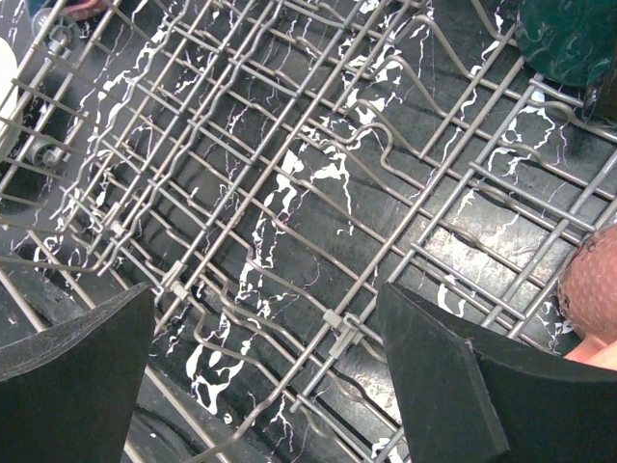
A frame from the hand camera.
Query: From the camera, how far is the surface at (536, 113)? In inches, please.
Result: 10.1
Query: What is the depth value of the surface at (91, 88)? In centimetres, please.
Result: 39.6
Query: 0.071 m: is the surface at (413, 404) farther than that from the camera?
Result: yes
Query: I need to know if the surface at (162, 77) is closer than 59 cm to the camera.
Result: yes
